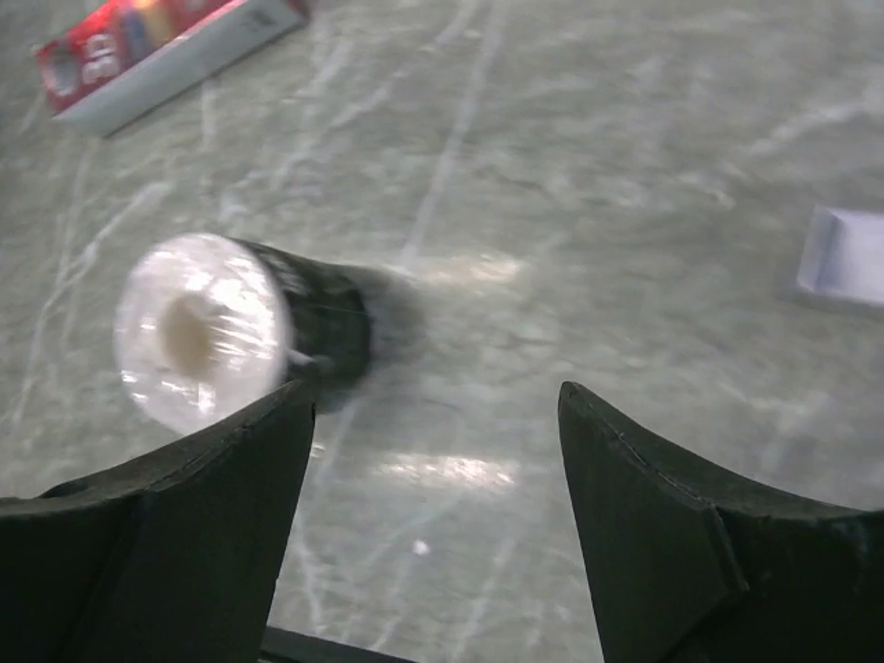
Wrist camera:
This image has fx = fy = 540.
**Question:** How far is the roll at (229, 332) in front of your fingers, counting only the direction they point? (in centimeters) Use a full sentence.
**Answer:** Only counting the approach direction, the roll at (229, 332) is forward of the fingertip plane by 8.0cm.

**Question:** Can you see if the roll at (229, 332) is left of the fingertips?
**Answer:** yes

